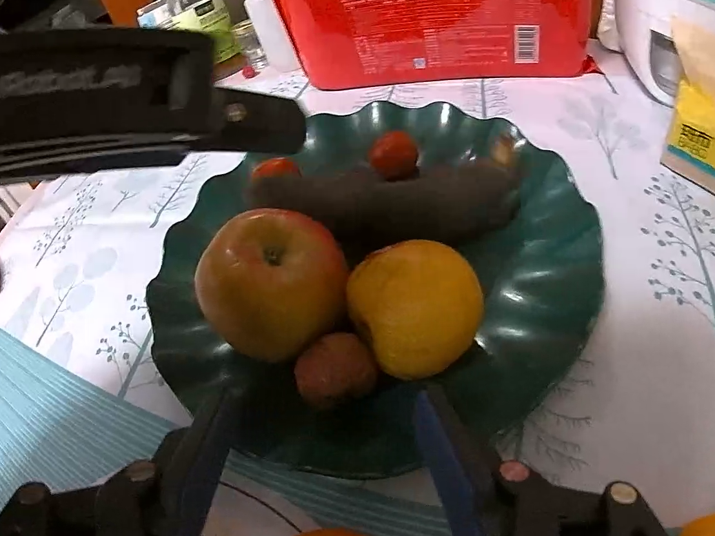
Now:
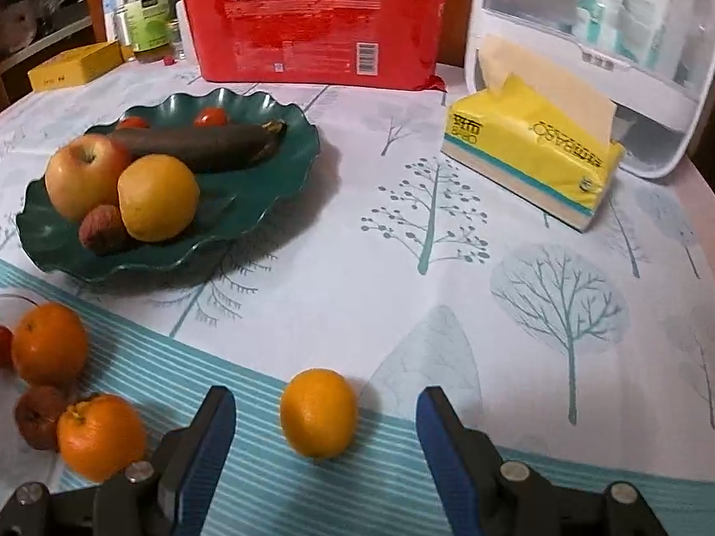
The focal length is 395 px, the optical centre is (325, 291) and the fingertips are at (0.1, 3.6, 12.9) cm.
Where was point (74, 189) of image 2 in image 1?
[265, 313]
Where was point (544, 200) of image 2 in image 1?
out of view
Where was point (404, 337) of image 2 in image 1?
out of view
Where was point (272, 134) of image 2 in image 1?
[510, 169]
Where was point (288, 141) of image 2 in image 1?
[526, 175]
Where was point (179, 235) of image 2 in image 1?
[460, 358]
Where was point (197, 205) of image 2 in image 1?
[480, 308]
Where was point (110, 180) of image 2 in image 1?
[328, 292]
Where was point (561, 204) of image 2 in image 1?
out of view
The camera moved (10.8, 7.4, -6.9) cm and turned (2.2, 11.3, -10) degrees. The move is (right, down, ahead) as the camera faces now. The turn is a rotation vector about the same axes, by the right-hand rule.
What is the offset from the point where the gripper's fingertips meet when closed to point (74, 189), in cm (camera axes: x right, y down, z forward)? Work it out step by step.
Same point in image 1: (265, 313)
Lens distortion: too large to triangulate
Estimated depth ≈ 20.7 cm
Right of the camera ≈ -15.9 cm
Down from the camera ≈ -6.4 cm
From the fingertips = (right, down, depth) − fingertips = (-15.9, -6.4, 20.7) − (0.1, 3.6, 12.9) = (-16.0, -10.0, 7.8) cm
If I closed now, would that point be between the fingertips? no
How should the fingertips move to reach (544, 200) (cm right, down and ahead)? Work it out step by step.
Same point in image 1: out of view, so can't triangulate
Estimated depth ≈ 25.1 cm
Right of the camera ≈ 16.0 cm
Down from the camera ≈ -6.6 cm
From the fingertips = (right, down, depth) − fingertips = (16.0, -6.6, 25.1) − (0.1, 3.6, 12.9) = (15.9, -10.2, 12.2) cm
If I closed now, would that point be between the fingertips? no
